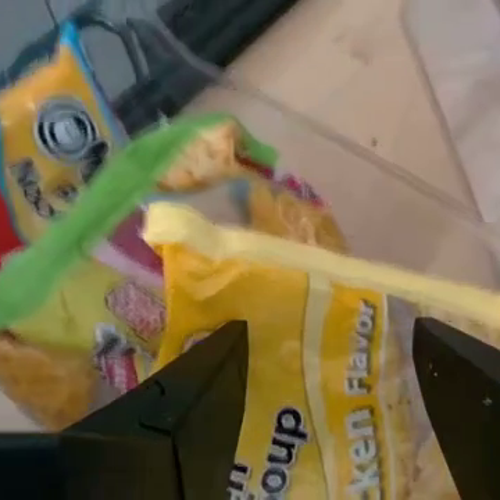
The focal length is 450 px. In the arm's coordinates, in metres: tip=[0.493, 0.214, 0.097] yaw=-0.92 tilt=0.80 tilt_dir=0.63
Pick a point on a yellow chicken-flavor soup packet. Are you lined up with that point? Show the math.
Yellow chicken-flavor soup packet: pixel (296, 334)
Spot straight below the gripper: (327, 332)
Offset right in the image: about -0.008 m
Offset up in the image: about -0.001 m
Image right, in the arm's axes = (cos(yaw), sin(yaw)) = (cos(-0.92), sin(-0.92)) = (0.606, -0.796)
Image up, in the arm's axes = (-sin(yaw), cos(yaw)) = (0.796, 0.606)
Move = offset right * image right + offset up * image up = -0.008 * (0.606, -0.796) + (-0.001) * (0.796, 0.606) = (-0.006, 0.006) m
Target = tip + move = (0.493, 0.214) + (-0.006, 0.006) = (0.487, 0.220) m
Distance to move = sqrt((-0.006)^2 + 0.006^2) = 0.008 m
Lined up (within 0.02 m)? 0.008 < 0.02, so yes
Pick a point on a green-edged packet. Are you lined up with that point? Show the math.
Green-edged packet: pixel (75, 250)
Spot straight below the gripper: (327, 332)
Offset right in the image: about -0.068 m
Offset up in the image: about 0.024 m
Image right, in the arm's axes = (cos(yaw), sin(yaw)) = (cos(-0.92), sin(-0.92)) = (0.606, -0.796)
Image up, in the arm's axes = (-sin(yaw), cos(yaw)) = (0.796, 0.606)
Move = offset right * image right + offset up * image up = -0.068 * (0.606, -0.796) + 0.024 * (0.796, 0.606) = (-0.022, 0.069) m
Target = tip + move = (0.493, 0.214) + (-0.022, 0.069) = (0.471, 0.283) m
Distance to move = sqrt((-0.022)^2 + 0.069^2) = 0.072 m
Lined up (within 0.02 m)? 0.072 >= 0.02, so no
